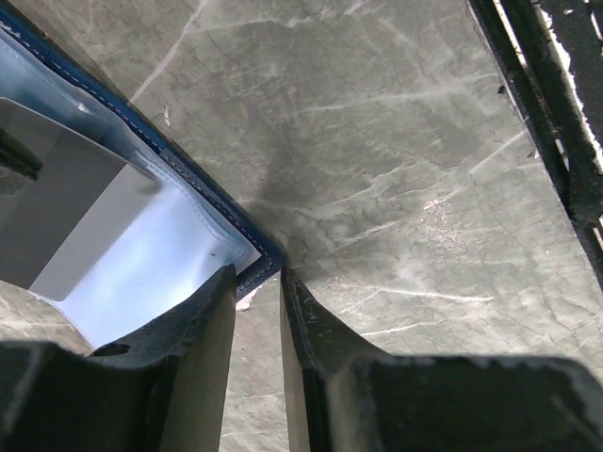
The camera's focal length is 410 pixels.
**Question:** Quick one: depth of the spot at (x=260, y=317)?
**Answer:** Approximately 16.4 cm

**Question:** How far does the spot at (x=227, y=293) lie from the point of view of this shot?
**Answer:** Approximately 12.2 cm

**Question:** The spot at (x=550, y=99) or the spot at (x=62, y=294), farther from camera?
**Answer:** The spot at (x=62, y=294)

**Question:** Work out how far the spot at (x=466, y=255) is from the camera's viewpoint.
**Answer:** Approximately 13.6 cm

